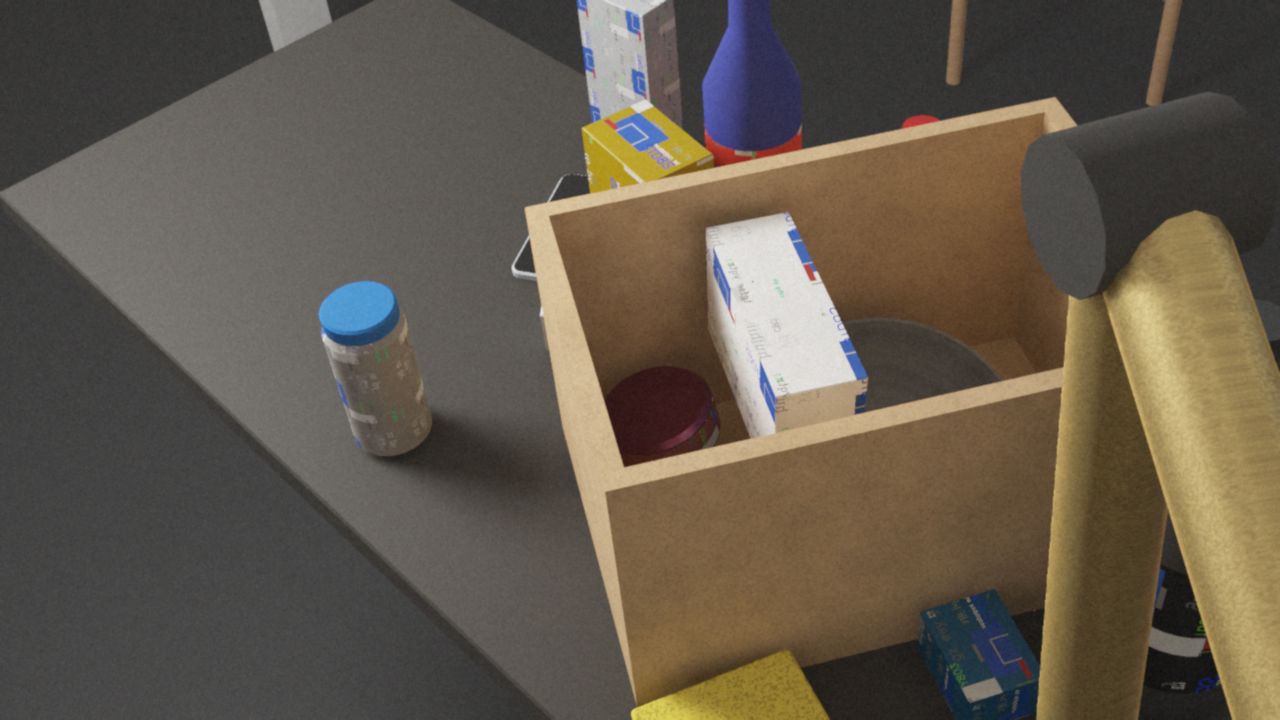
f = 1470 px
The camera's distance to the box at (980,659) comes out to 922 mm.
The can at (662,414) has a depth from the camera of 1040 mm.
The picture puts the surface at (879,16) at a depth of 3098 mm.
